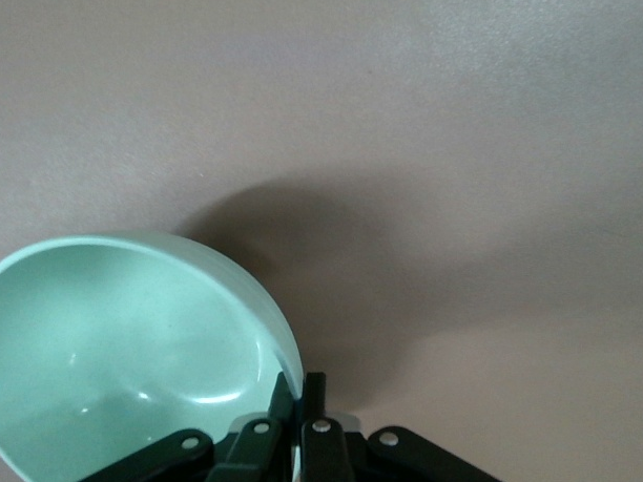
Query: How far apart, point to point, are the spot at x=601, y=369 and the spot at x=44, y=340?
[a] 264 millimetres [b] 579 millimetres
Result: a
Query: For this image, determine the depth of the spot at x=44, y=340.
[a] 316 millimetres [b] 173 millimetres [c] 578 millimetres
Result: b
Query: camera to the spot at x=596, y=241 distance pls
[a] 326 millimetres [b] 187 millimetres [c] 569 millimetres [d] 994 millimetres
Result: b
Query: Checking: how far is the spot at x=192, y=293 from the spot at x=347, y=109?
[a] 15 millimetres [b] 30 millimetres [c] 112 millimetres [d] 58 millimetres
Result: c
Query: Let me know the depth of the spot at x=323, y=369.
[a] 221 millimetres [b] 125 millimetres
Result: a
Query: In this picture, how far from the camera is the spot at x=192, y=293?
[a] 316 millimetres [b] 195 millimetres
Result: b
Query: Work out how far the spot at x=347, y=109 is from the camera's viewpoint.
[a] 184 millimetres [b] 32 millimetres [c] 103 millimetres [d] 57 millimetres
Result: a
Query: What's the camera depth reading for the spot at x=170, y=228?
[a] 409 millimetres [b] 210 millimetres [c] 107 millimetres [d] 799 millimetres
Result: b
